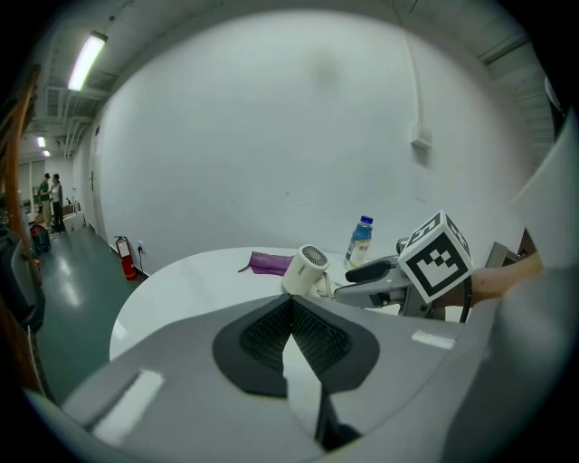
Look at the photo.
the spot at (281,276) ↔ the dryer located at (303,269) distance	14 cm
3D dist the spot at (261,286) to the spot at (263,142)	55 cm
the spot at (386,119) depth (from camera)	41 cm
